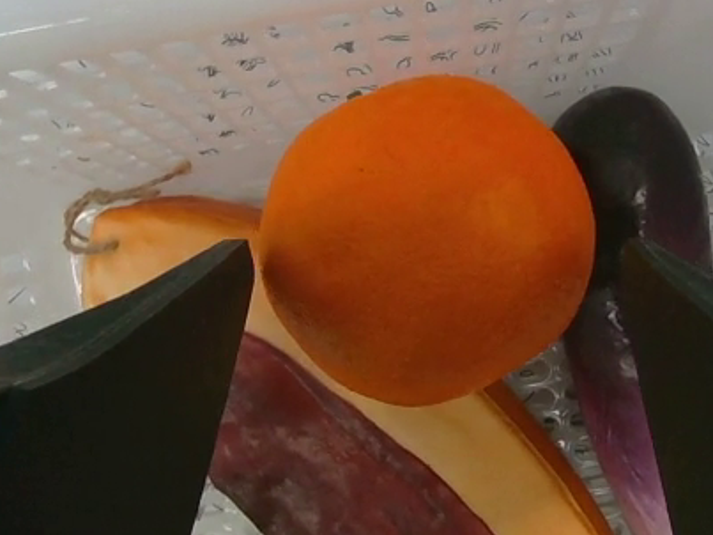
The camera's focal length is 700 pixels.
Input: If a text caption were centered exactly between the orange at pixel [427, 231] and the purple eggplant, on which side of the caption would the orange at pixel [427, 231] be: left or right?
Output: left
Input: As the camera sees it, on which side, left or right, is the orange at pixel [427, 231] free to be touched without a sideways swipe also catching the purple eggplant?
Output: left
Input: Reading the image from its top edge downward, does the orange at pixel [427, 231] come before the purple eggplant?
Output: no
